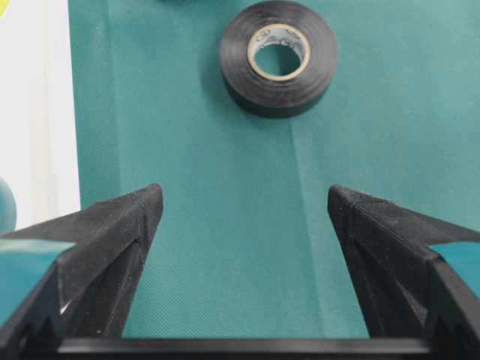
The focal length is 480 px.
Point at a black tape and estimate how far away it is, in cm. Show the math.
Pixel: (268, 97)
Edges: (220, 59), (337, 59)
Size in pixels = 337 - 220 = 117 px
Actual size ≈ 7.0 cm
Depth = focal length · actual size / size in pixels = 480 · 7.0 / 117 = 28.7 cm
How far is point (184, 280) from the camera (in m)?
0.268
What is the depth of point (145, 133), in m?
0.291
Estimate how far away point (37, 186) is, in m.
0.282
